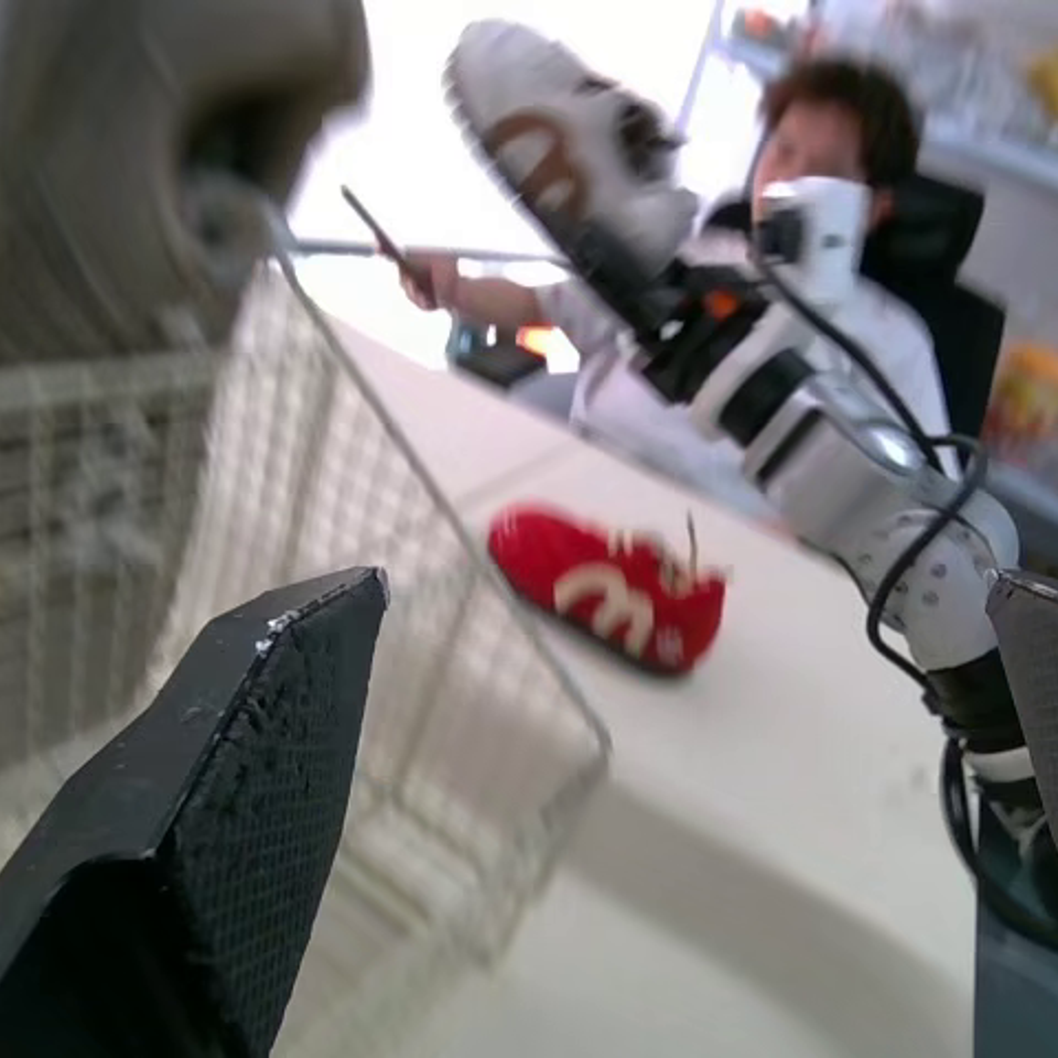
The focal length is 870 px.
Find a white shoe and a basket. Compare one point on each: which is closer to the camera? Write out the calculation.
White shoe: pixel (583, 153), depth: about 33.3 cm
Basket: pixel (98, 505), depth: about 24.7 cm
Comparison: 24.7 < 33.3
Closer: basket
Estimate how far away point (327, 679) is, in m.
0.082
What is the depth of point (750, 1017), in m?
0.340
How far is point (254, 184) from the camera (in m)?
0.222
